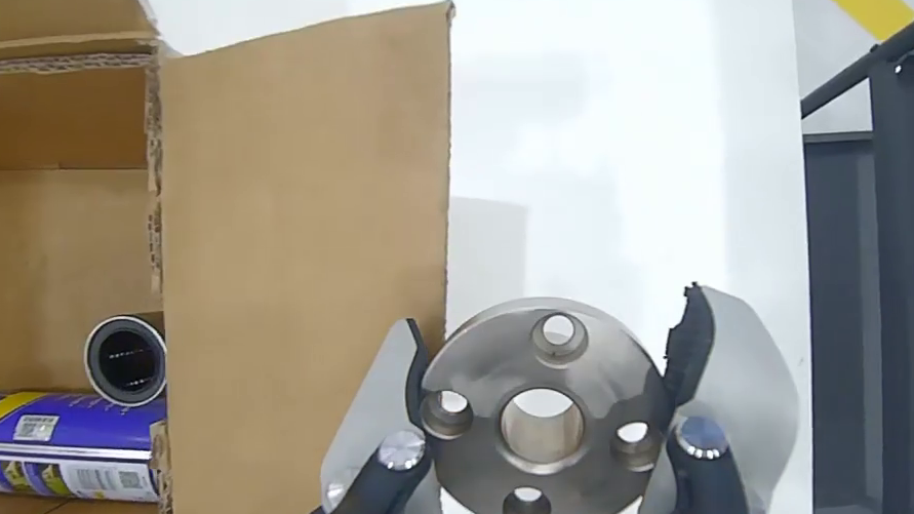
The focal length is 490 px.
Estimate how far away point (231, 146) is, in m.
0.16
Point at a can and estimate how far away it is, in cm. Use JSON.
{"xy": [41, 442], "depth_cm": 27.8}
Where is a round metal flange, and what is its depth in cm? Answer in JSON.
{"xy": [543, 471], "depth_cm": 11.7}
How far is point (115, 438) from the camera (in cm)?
27.9
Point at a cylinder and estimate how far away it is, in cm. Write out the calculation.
Position in the image: (124, 359)
Edge pixels: (125, 316), (125, 404)
Span in the image = 404 - 316 = 88 px
Real span ~ 5.0 cm
Distance = focal length * real span / span in the image = 490 * 5.0 / 88 = 27.8 cm
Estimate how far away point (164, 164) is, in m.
0.17
